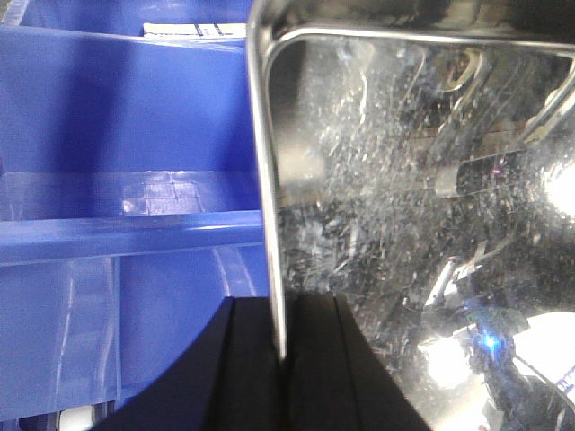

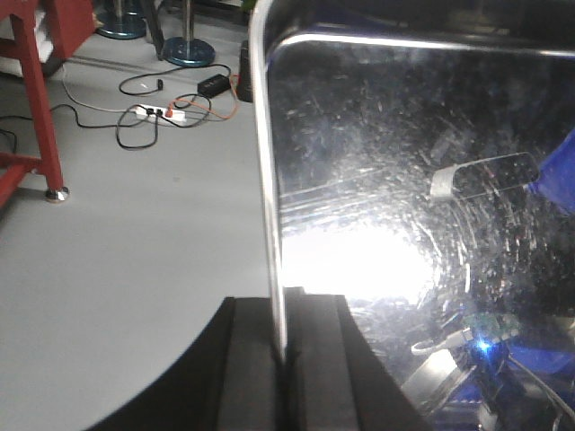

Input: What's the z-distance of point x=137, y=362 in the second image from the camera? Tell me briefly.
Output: It's about 123.9 cm away.
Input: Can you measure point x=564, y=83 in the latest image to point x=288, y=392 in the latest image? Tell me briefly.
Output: Around 24.6 cm, point to point.
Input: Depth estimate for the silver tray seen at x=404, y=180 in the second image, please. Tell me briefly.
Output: Maybe 21.4 cm.
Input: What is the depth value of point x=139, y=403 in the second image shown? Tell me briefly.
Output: 7.5 cm.
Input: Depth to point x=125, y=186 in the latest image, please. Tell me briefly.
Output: It's 171.6 cm away.
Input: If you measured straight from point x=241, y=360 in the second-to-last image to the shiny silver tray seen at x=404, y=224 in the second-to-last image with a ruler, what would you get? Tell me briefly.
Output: My estimate is 10.4 cm.
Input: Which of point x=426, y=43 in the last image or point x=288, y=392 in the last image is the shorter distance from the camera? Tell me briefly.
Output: Point x=288, y=392 in the last image is closer to the camera.
